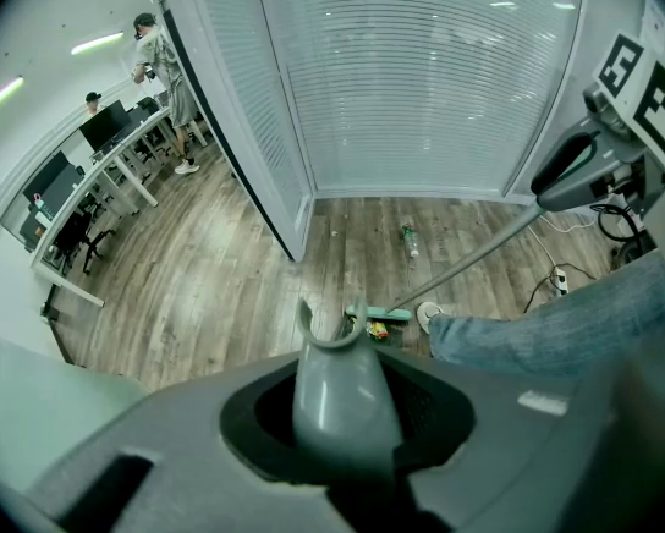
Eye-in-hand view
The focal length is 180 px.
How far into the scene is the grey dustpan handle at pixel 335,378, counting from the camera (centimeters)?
7.4 centimeters
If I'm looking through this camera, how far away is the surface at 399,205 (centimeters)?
99.3 centimeters
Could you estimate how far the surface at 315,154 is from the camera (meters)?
0.876 meters
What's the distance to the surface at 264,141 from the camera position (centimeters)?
55.1 centimeters
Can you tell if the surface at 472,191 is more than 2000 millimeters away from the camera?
No
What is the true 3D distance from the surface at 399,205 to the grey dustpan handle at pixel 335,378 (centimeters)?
107.1 centimeters
